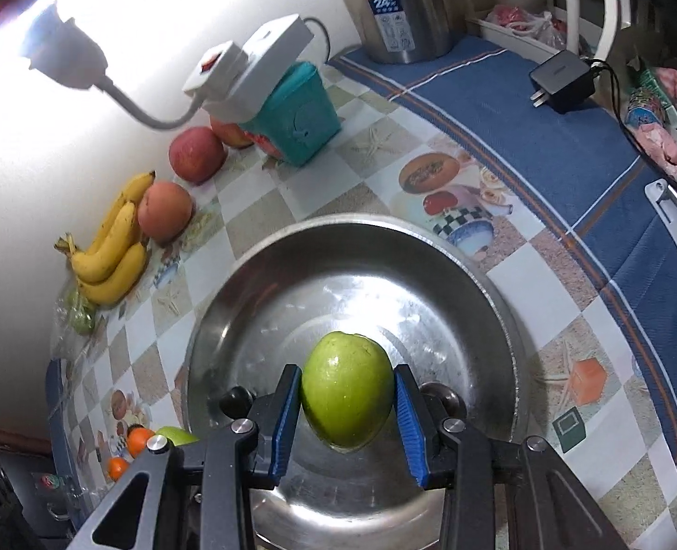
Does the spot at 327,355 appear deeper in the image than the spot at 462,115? no
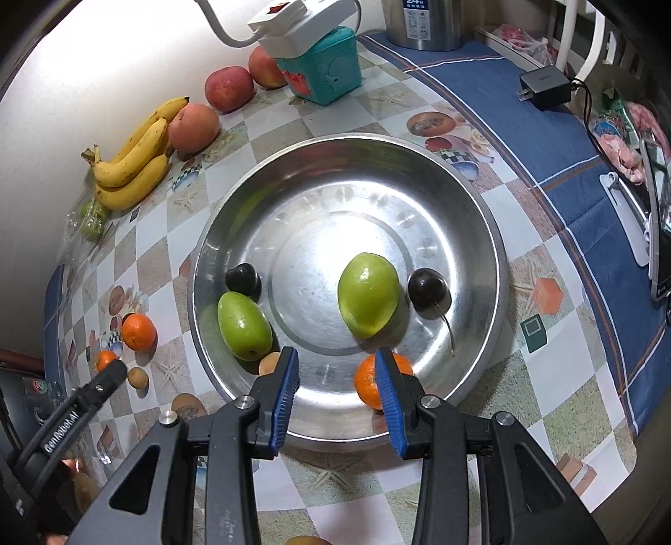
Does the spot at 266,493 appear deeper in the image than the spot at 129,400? no
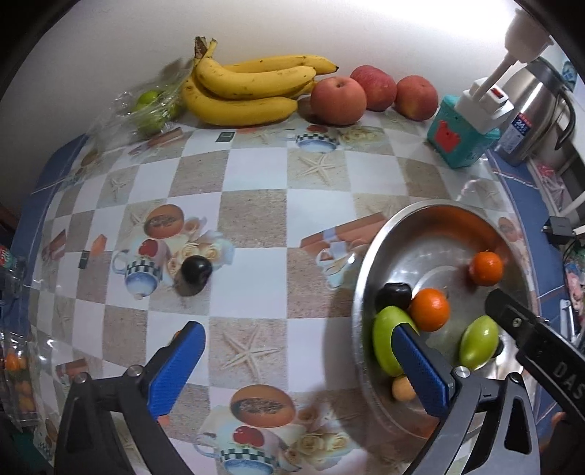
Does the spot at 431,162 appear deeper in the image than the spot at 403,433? yes
